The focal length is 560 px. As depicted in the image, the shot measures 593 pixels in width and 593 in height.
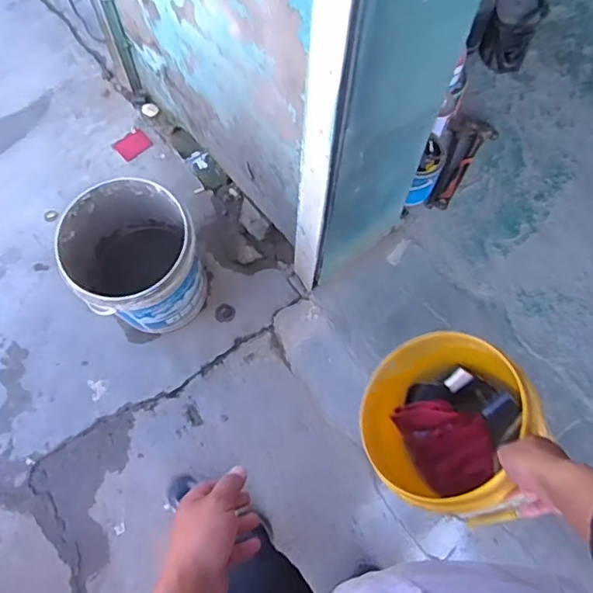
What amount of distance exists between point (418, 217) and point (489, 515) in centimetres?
94.8

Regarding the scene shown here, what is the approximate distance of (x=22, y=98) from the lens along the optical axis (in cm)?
184.8

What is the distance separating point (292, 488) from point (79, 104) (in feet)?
4.385

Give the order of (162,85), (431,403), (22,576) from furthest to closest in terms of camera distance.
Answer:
(162,85)
(22,576)
(431,403)

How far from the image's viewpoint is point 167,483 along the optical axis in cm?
143.8

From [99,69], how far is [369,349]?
1.292 m

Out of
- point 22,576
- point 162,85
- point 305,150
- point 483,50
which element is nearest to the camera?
point 305,150

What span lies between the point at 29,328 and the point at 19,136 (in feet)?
2.084

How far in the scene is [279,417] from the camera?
1.472 meters

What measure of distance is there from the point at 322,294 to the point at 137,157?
714 millimetres

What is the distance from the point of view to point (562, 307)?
1.538 meters

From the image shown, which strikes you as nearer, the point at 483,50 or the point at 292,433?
the point at 292,433

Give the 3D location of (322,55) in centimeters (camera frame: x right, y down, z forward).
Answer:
(3.9, -35.7, 83.1)

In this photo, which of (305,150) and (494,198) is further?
(494,198)

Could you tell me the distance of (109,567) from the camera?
4.501 feet

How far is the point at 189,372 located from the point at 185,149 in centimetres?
69.2

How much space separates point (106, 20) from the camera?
5.356 ft

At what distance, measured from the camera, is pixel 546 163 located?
5.677 feet

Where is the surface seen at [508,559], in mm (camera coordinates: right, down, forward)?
(492, 609, 1300)

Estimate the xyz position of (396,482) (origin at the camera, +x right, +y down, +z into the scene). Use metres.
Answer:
(0.149, 0.278, 0.838)

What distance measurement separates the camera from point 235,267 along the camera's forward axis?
160.1cm

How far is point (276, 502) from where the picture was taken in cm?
141.2

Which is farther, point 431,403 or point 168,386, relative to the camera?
point 168,386
